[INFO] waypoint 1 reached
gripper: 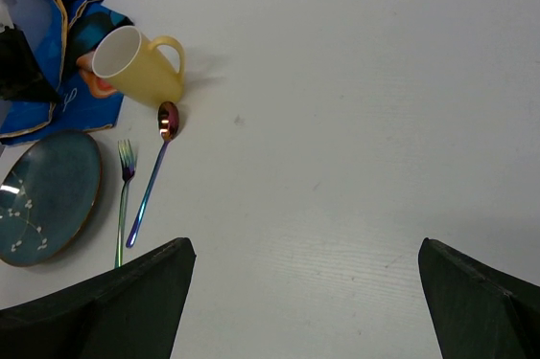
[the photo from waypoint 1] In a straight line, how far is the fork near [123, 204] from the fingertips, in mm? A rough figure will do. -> 448
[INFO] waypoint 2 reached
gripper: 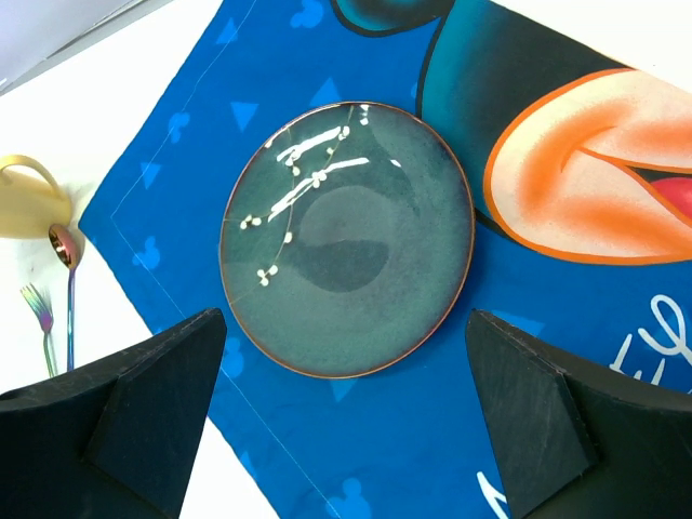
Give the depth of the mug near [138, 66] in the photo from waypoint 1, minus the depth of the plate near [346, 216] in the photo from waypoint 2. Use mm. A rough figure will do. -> 129
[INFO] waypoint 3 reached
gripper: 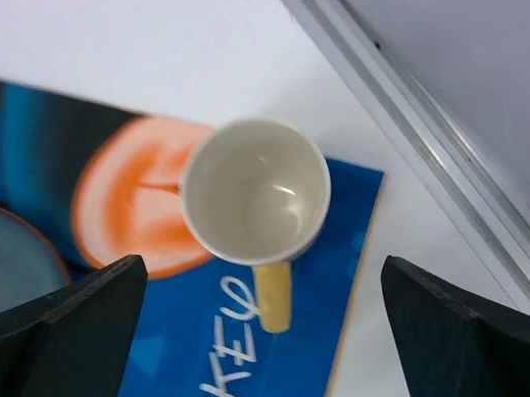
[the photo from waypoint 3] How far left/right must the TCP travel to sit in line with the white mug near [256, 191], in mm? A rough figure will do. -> left 4
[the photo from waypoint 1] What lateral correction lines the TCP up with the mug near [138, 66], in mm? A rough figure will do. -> left 210
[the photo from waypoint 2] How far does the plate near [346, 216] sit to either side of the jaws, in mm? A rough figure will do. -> right 2
